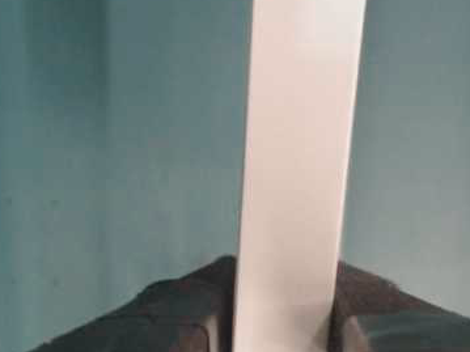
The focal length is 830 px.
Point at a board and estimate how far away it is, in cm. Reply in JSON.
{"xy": [303, 113], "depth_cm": 12.0}
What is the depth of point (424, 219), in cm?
38.1
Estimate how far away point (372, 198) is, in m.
0.378
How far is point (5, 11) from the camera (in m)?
0.352
